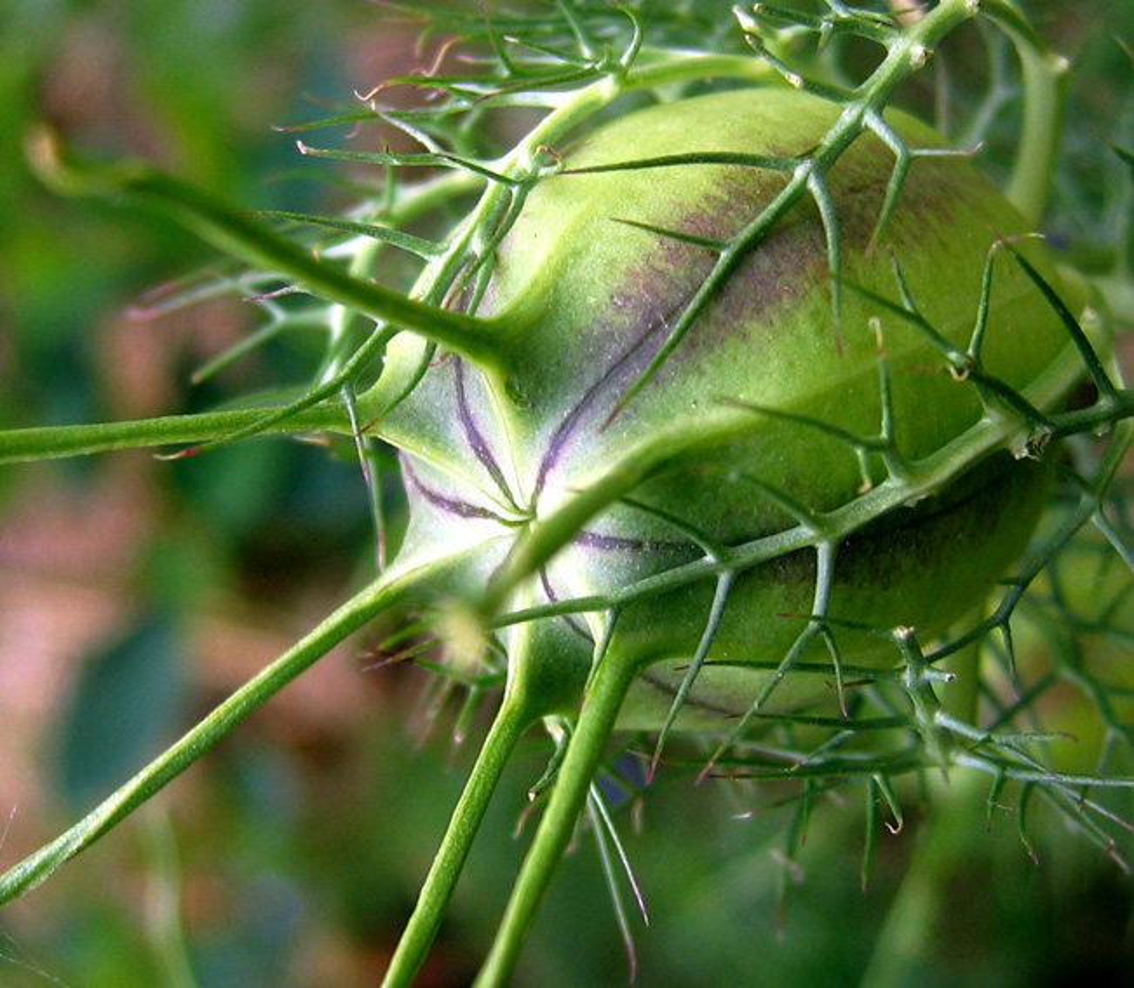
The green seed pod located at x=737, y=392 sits 7 cm from the camera.
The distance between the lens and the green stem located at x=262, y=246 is 6 cm.
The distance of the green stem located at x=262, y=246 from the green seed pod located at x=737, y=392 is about 2 cm.
